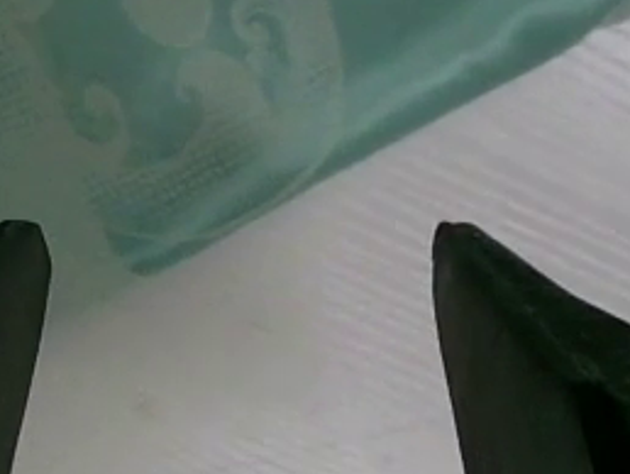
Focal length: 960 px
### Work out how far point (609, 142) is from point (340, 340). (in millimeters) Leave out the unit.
78

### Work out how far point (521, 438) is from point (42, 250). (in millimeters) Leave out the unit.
83

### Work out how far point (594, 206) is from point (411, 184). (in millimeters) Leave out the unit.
43

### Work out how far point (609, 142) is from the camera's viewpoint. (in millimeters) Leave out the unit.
222

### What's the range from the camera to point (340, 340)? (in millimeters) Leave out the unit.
232

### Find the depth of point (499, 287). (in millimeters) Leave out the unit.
113

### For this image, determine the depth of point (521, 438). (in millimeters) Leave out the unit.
104

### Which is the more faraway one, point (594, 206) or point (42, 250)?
point (594, 206)

